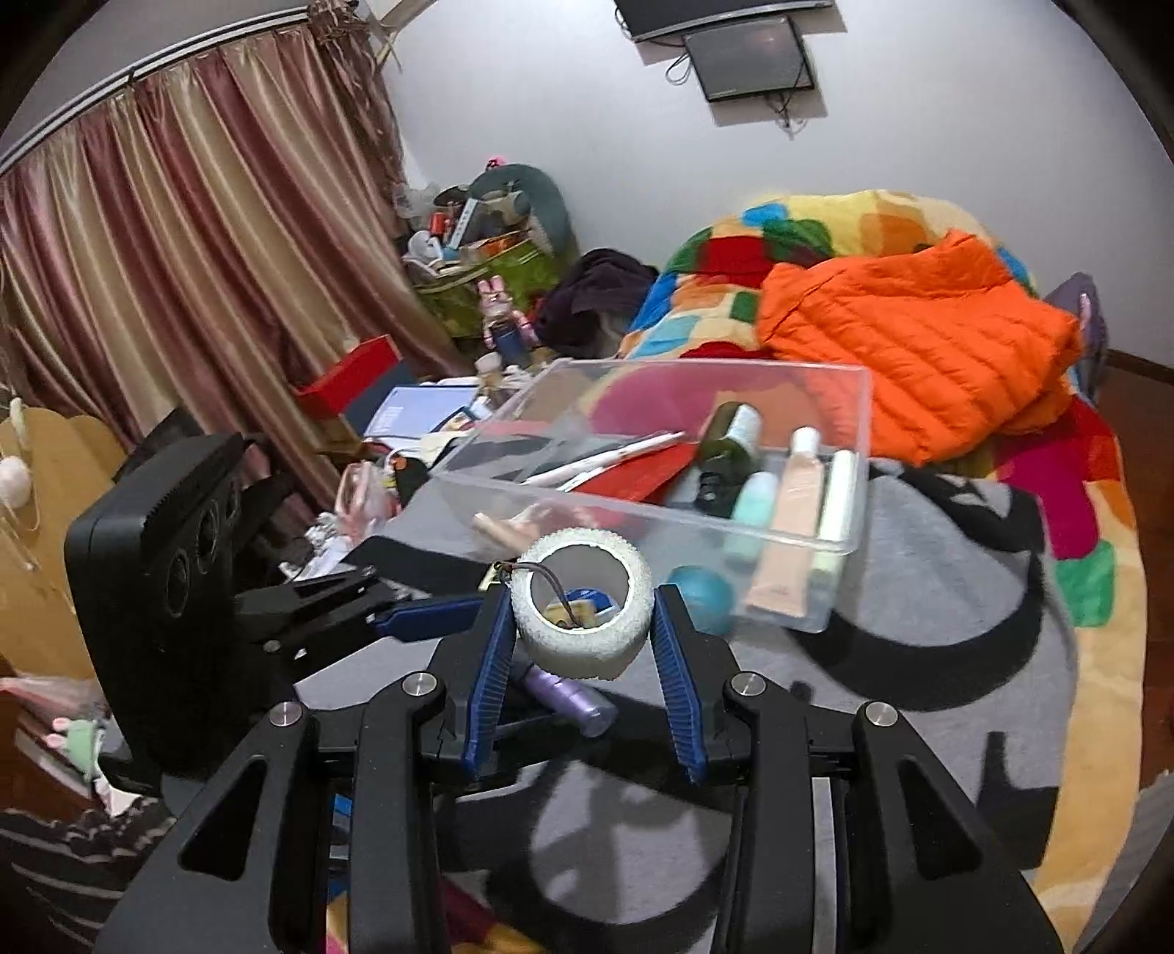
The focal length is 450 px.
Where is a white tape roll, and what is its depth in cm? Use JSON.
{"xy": [587, 650], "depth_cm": 10.4}
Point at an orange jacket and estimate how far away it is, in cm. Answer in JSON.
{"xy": [917, 353], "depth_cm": 38.2}
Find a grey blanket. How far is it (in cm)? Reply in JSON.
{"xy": [917, 661], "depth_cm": 16.7}
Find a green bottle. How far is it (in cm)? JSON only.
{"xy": [726, 441], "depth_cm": 28.2}
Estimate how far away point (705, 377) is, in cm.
31.8
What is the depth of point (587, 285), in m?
1.024
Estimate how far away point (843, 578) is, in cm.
22.2
